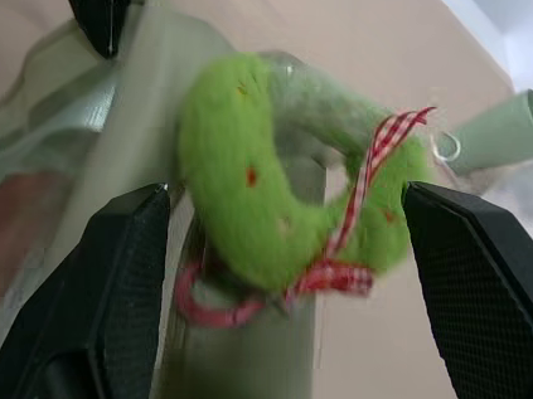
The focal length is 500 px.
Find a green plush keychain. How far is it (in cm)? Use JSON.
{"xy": [291, 247], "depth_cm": 11.2}
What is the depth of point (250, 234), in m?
0.111
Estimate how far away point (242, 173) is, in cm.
11.2
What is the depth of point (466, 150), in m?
0.526
